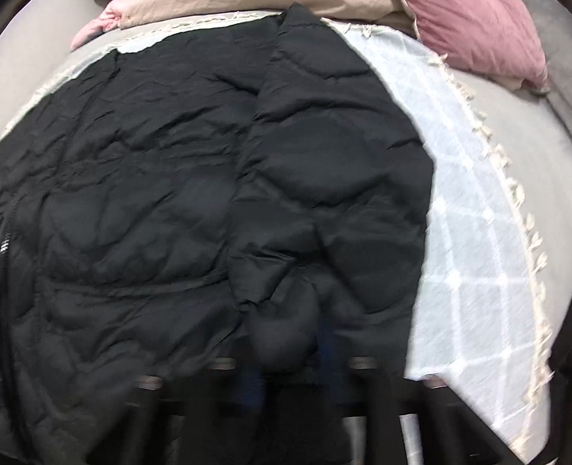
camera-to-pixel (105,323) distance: 127 mm.
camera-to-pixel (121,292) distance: 137 mm.
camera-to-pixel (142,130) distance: 191 mm.
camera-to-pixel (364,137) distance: 160 mm.
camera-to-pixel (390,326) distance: 131 mm.
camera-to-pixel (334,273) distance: 134 mm.
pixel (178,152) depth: 185 mm.
